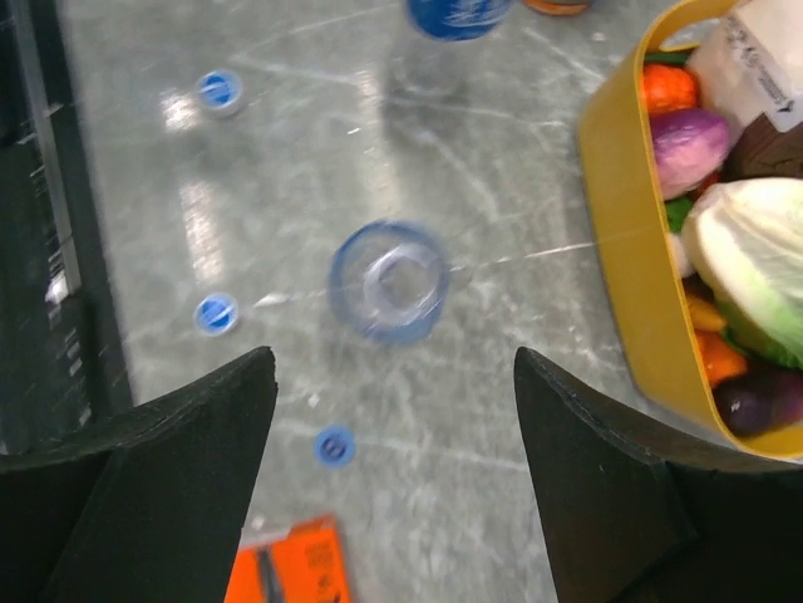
Do you need to move left to be aligned with the bottle at (x=439, y=69)? True or false?
False
How far must the end effector move forward until its tips are level with the bottle at (x=439, y=69)?
331 mm
How far away is the yellow basket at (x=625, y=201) from the hand's fingertips?
272 mm
